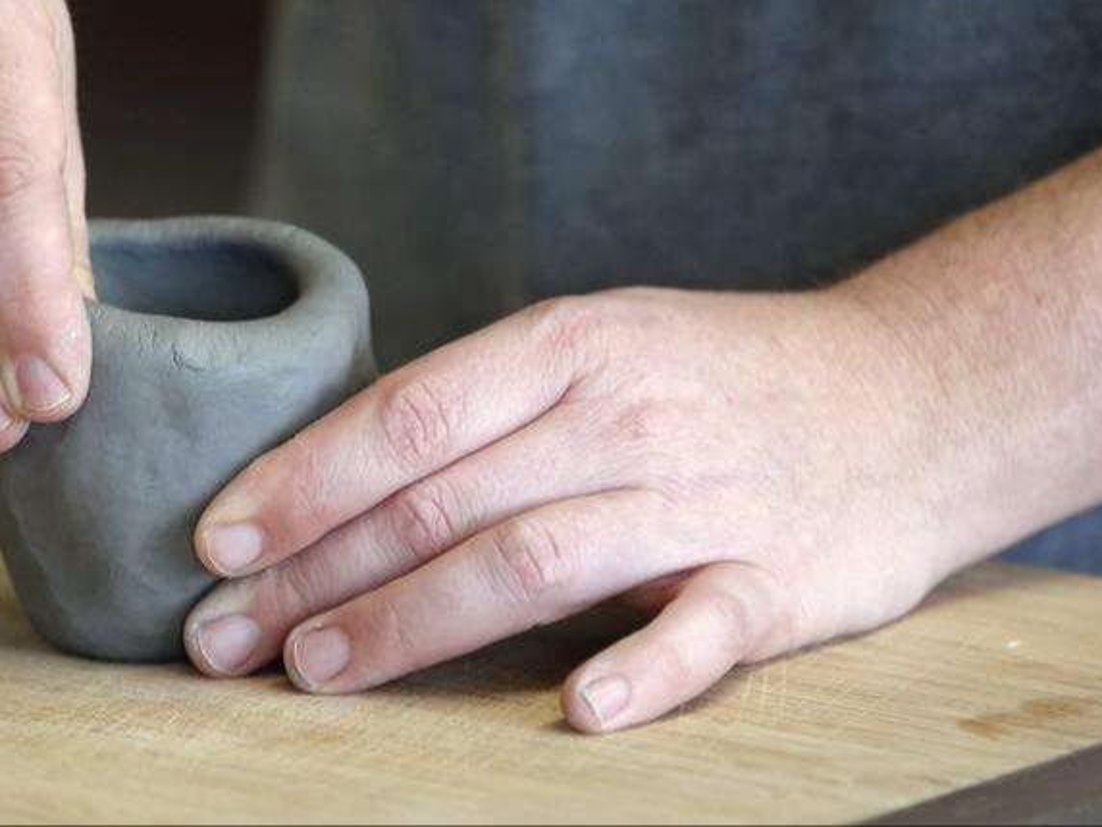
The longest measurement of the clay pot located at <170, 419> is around 10.4 cm.
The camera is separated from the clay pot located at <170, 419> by 70.8 cm.
